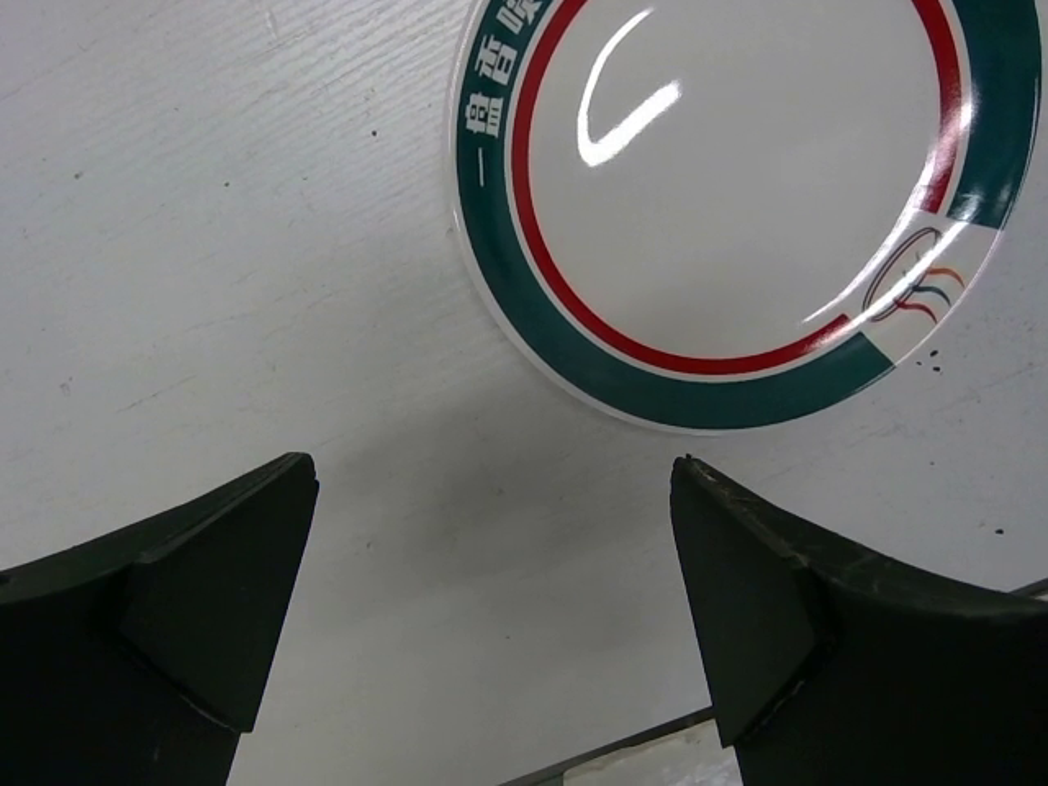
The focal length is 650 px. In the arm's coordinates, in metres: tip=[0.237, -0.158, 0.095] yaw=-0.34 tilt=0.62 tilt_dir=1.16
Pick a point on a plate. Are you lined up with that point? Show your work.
Plate: at (729, 203)
Where the gripper would land if it went straight down: (487, 384)
Gap right in the picture ≈ 0.080 m
Gap up in the picture ≈ 0.062 m
Picture right, in the arm's axes = (cos(yaw), sin(yaw)) = (cos(-0.34), sin(-0.34)) = (0.943, -0.333)
Picture up, in the arm's axes = (-sin(yaw), cos(yaw)) = (0.333, 0.943)
Move = gap right × picture right + gap up × picture up = 0.080 × (0.943, -0.333) + 0.062 × (0.333, 0.943) = (0.096, 0.032) m
Goal = tip + move = (0.237, -0.158) + (0.096, 0.032) = (0.333, -0.126) m
Length of the move = √(0.096² + 0.032²) = 0.101 m
Lined up (within 0.02 m)? 0.101 ≥ 0.02, so no
